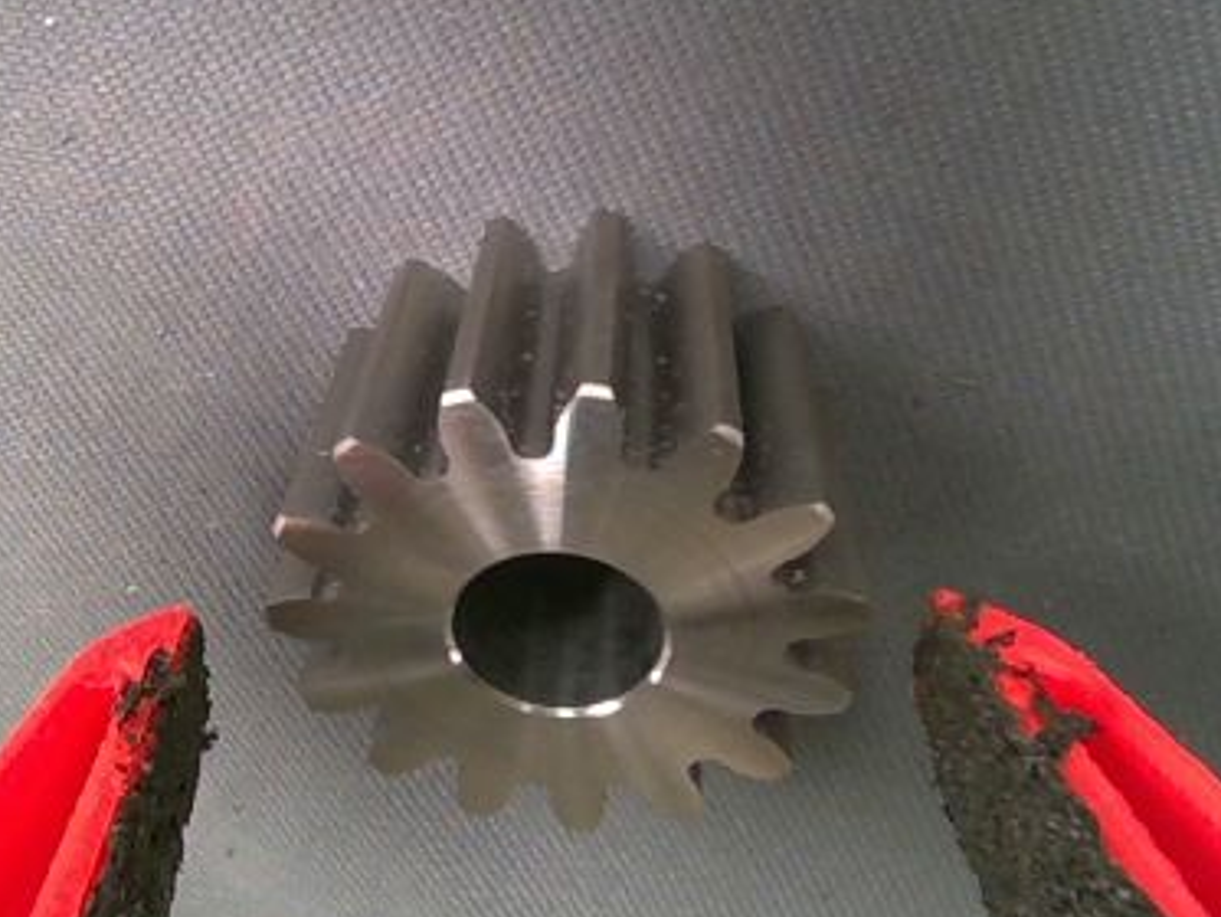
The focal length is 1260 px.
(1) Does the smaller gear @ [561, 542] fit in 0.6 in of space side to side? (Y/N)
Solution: N.
